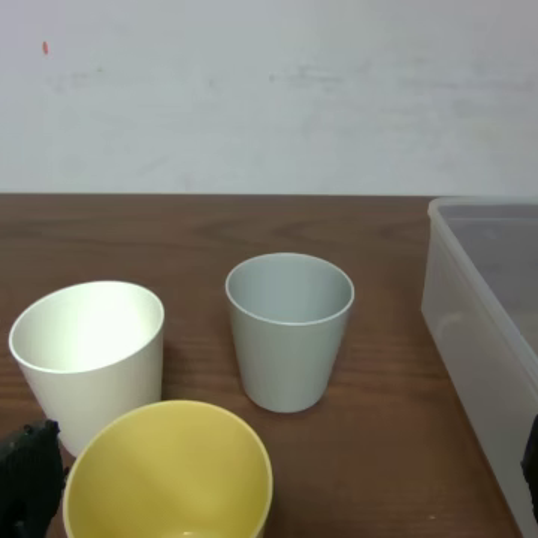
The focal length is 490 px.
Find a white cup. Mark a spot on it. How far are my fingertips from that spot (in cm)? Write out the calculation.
Where the fingertips would meet: at (279, 442), depth: about 9.5 cm
White cup: at (87, 335), depth: about 29.3 cm
Forward = object depth - fingertip depth = 29.3 - 9.5 = 19.8 cm
Right of the fingertips: about -11.8 cm
Down from the fingertips: about 0.6 cm
Total distance = sqrt(forward^2 + right^2 + down^2) = sqrt(19.8^2 + (-11.8)^2 + 0.6^2) = 23.1 cm
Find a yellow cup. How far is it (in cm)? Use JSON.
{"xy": [169, 477], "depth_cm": 22.7}
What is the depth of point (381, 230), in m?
0.539
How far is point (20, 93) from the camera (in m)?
0.521
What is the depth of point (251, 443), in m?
0.197
